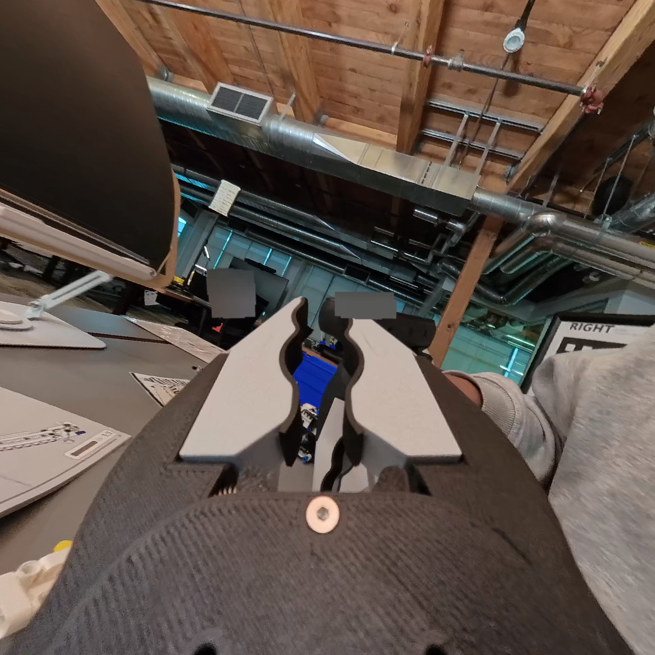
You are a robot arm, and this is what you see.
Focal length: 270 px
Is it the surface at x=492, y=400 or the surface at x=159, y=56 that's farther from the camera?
The surface at x=159, y=56

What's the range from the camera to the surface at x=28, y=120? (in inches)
Approx. 11.1 in

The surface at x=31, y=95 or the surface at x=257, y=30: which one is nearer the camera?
The surface at x=31, y=95

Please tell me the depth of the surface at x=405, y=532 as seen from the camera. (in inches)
Approx. 1.9 in

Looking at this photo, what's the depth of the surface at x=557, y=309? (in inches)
Approx. 137.4 in

